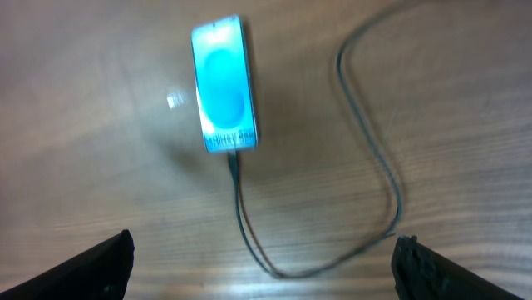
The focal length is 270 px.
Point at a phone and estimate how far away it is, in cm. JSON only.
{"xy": [224, 92], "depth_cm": 31.6}
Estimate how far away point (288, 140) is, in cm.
29.9
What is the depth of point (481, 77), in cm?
23.5
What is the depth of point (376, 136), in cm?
26.8
